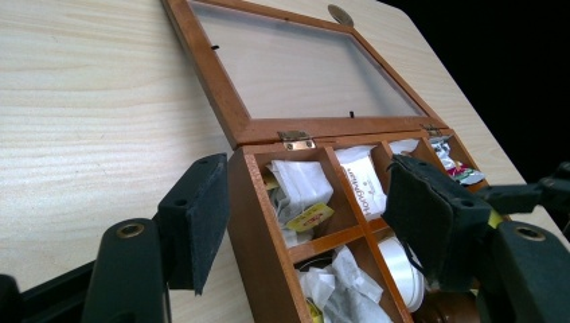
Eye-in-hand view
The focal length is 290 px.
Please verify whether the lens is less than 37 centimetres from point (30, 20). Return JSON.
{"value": true}
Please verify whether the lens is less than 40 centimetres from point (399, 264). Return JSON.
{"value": true}
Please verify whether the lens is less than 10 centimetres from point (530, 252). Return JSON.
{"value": true}
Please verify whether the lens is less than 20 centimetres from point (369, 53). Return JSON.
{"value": false}
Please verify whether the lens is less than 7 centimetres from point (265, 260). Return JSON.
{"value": false}
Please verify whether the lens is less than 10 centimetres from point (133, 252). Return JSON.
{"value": true}
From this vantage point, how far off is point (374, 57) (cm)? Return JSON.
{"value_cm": 37}
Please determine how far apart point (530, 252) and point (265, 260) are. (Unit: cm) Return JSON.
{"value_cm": 12}
